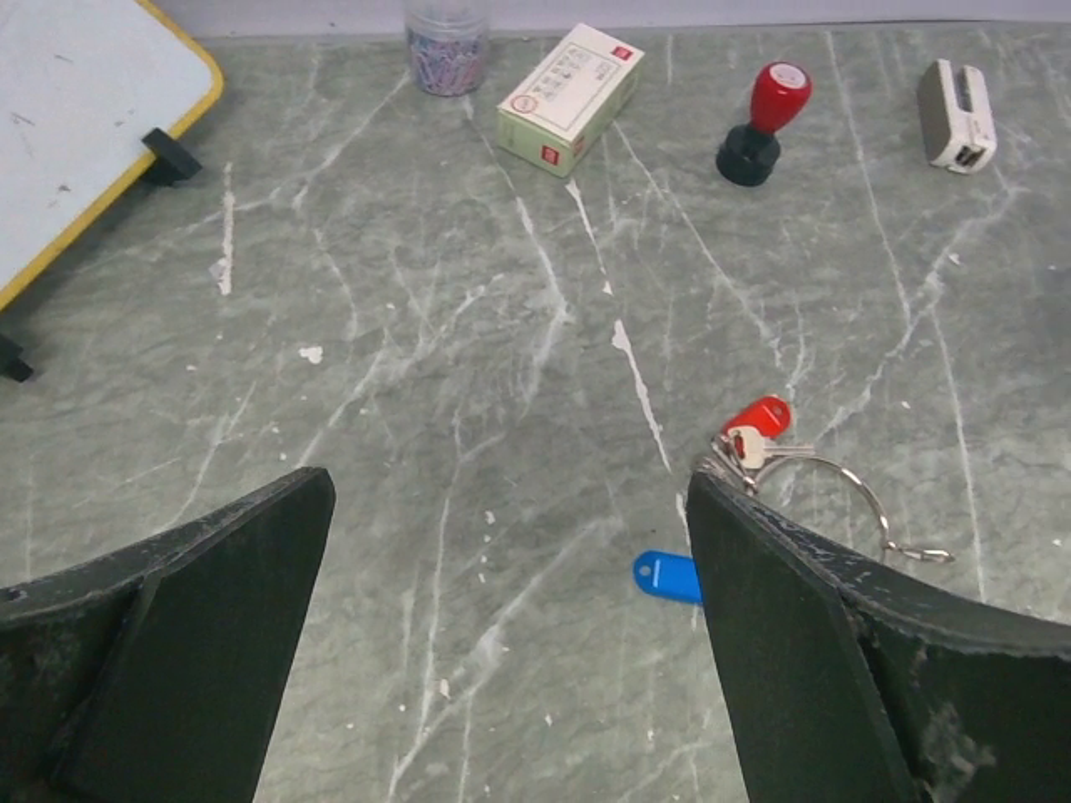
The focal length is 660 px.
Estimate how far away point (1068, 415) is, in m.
0.408
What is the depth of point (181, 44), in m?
0.403
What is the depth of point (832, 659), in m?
0.076
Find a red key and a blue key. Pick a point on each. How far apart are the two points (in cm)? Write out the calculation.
Red key: at (757, 419), depth: about 37.5 cm
Blue key: at (665, 577), depth: about 32.6 cm
Offset across the image: about 10.0 cm
Depth offset = 37.5 - 32.6 = 4.9 cm
Distance = sqrt(offset across the image^2 + depth offset^2) = sqrt(10.0^2 + 4.9^2) = 11.1 cm
